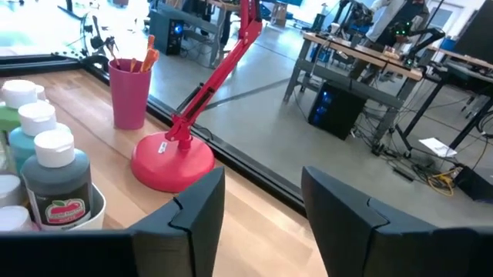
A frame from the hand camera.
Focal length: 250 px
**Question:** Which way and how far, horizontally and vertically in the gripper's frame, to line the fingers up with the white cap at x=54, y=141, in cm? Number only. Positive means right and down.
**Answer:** (-17.1, 2.2)

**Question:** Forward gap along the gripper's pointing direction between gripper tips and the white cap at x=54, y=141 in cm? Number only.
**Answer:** 9.7

